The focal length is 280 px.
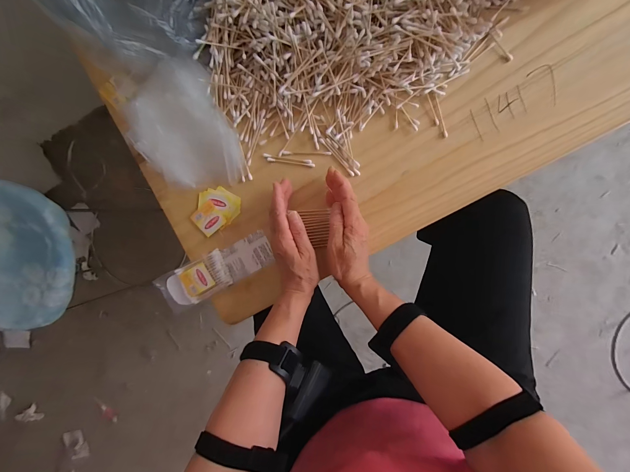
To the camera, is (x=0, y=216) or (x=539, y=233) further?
(x=539, y=233)

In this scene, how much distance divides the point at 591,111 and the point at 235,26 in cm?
48.6

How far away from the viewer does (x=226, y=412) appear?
285 mm

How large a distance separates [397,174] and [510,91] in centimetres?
18.4

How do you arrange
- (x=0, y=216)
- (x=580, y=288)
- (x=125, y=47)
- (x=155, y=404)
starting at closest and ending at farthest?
(x=125, y=47) < (x=0, y=216) < (x=580, y=288) < (x=155, y=404)

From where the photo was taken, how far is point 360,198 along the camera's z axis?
0.412 metres

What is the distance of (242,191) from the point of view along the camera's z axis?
430 millimetres

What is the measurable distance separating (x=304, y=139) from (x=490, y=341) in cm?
37.6

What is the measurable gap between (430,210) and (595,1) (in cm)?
33.7

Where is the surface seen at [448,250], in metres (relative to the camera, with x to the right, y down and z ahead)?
(0.209, 0.023, 0.440)

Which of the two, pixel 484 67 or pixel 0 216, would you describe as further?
pixel 0 216

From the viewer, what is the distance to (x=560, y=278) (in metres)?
0.836

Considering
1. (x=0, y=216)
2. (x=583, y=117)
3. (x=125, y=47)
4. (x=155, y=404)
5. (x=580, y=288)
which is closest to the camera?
(x=125, y=47)

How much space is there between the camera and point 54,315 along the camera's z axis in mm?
571

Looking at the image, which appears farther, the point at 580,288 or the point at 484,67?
the point at 580,288

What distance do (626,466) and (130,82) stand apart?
1525 mm

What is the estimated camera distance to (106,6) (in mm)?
304

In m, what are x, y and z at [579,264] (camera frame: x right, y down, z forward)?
(0.775, 0.083, 0.826)

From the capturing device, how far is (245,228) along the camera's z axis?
434mm

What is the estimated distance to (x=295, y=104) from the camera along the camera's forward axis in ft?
1.321

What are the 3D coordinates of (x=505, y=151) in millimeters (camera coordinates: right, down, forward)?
(264, -118, 391)

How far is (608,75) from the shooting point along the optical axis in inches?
14.69

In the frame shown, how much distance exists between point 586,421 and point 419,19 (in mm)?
1179
